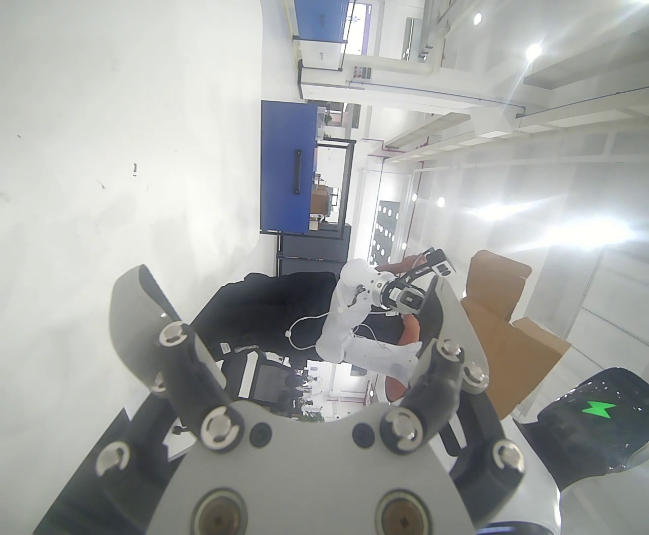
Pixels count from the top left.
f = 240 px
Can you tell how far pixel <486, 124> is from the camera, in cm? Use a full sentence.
Seen from the camera, pixel <486, 124> lies at a depth of 495.9 centimetres.
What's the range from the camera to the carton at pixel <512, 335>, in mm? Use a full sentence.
The range from the camera to the carton at pixel <512, 335> is 338 millimetres.
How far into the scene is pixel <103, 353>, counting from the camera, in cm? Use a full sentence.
In camera coordinates, pixel <103, 353> has a depth of 19.1 centimetres.
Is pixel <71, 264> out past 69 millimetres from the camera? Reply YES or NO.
YES.
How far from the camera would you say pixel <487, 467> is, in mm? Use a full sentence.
Along the camera's viewing axis, pixel <487, 467> is 61 millimetres out.
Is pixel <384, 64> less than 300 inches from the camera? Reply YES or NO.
YES.
